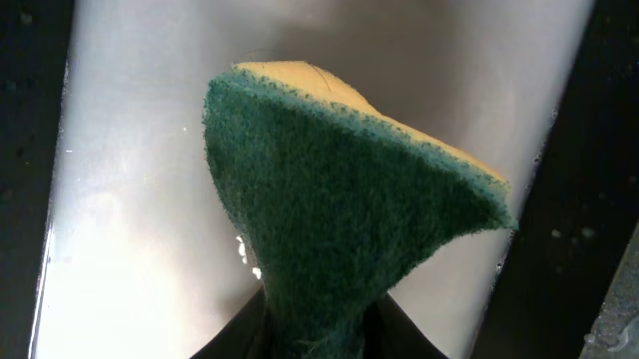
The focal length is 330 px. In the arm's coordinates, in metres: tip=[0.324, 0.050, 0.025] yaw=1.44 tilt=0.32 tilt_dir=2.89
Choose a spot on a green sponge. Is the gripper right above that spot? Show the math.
Green sponge: at (349, 193)
Where the gripper would land: (318, 294)
Gap right in the picture ≈ 0.005 m
Gap up in the picture ≈ 0.035 m
Picture right, in the arm's axes = (cos(yaw), sin(yaw)) = (cos(1.44), sin(1.44)) = (0.130, 0.991)
Picture up, in the arm's axes = (-sin(yaw), cos(yaw)) = (-0.991, 0.130)
Move = gap right × picture right + gap up × picture up = 0.005 × (0.130, 0.991) + 0.035 × (-0.991, 0.130) = (-0.034, 0.010) m
Goal = tip + move = (0.324, 0.050) + (-0.034, 0.010) = (0.290, 0.060) m
Length of the move = √((-0.034)² + 0.010²) = 0.035 m
Lined up (within 0.02 m)? 0.035 ≥ 0.02, so no
